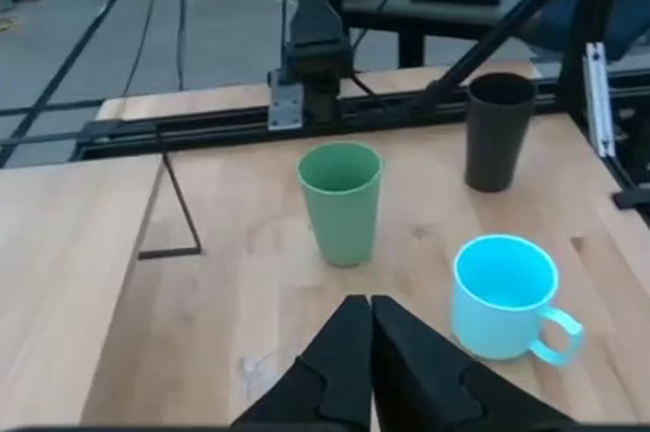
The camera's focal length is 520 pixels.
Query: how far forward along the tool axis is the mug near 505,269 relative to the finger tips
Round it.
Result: about 35 cm
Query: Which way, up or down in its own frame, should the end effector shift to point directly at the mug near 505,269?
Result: down
